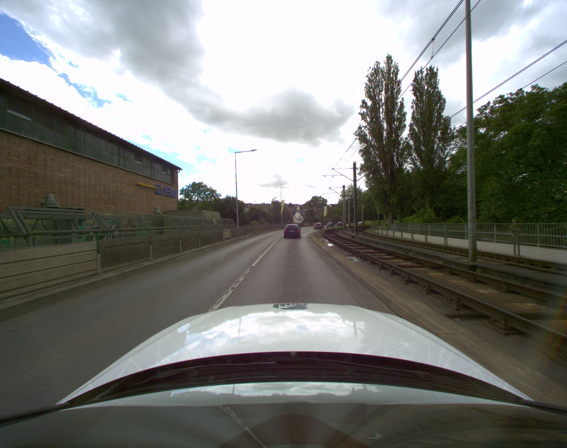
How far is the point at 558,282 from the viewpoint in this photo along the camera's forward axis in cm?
393

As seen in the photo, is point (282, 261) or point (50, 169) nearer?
point (282, 261)

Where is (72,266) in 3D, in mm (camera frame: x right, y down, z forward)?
(-5099, 1034, 5026)

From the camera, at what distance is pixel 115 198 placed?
17.7m

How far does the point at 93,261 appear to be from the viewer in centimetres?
557

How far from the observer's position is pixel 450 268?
229 inches

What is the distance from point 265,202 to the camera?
211 feet

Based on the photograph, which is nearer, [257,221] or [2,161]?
[2,161]

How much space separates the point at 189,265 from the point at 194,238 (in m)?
3.68

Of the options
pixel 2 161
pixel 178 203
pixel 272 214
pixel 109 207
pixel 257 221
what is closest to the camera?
pixel 2 161

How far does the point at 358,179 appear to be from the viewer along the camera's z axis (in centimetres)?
2022

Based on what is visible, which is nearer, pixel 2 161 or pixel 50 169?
pixel 2 161

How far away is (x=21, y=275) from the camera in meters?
4.09

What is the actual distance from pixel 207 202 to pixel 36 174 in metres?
35.5

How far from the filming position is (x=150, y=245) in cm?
784

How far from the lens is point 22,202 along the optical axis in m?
11.5

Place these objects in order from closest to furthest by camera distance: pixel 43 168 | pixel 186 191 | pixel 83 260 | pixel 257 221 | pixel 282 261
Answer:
pixel 83 260 → pixel 282 261 → pixel 43 168 → pixel 186 191 → pixel 257 221

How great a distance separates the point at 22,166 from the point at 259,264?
48.0 feet

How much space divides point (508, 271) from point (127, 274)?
9.69 meters

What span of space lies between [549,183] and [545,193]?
5.03ft

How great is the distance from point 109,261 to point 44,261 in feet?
5.29

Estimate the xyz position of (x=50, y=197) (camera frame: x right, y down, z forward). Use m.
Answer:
(-14.40, -1.51, 12.88)

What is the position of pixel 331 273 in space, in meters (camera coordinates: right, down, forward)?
(1.34, 1.53, 6.40)
